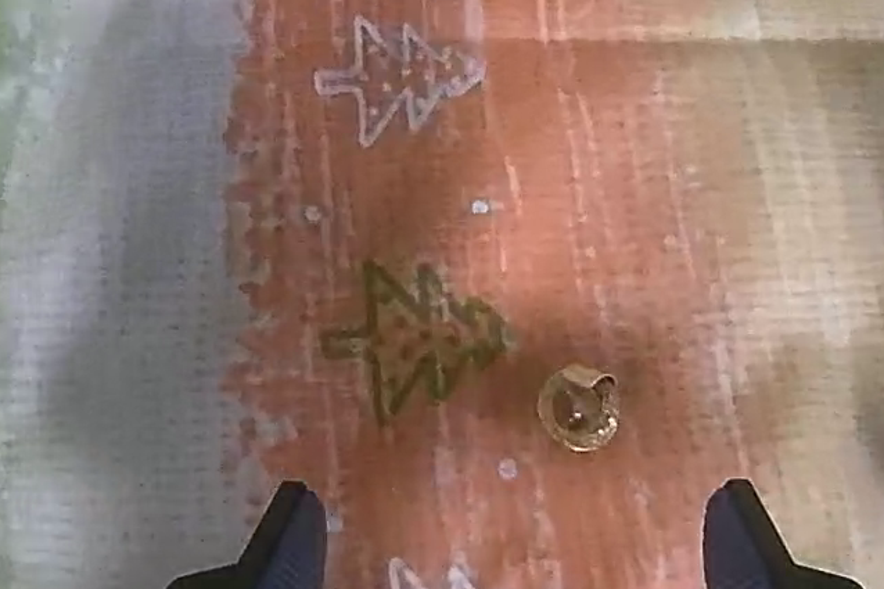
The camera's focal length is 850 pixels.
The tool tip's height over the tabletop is 5 cm.
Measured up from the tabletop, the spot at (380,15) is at 0 cm.
